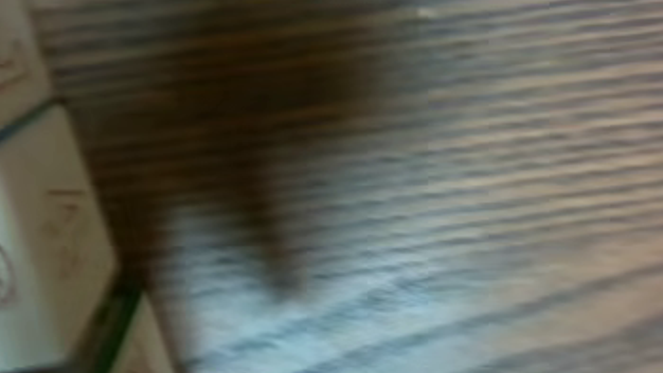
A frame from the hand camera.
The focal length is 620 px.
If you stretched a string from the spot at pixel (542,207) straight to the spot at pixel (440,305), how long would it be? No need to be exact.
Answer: 0.03 m
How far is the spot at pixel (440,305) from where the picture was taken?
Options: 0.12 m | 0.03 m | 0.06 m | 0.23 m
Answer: 0.12 m
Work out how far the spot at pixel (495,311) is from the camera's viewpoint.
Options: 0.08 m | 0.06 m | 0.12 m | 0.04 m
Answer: 0.12 m
